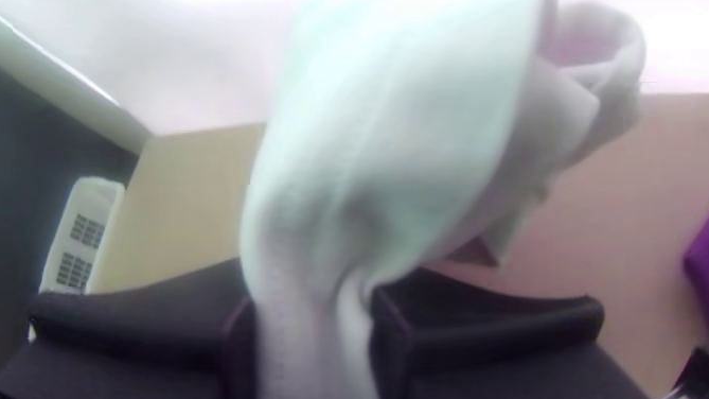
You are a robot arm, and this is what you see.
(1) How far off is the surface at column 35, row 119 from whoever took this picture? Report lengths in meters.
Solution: It's 1.070 m away.
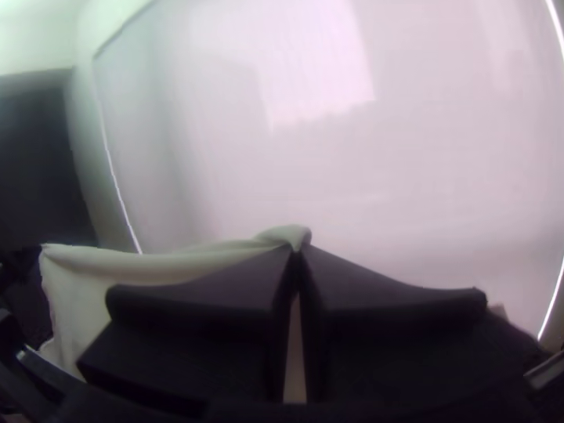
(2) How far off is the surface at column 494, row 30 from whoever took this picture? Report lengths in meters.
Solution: It's 0.397 m away.
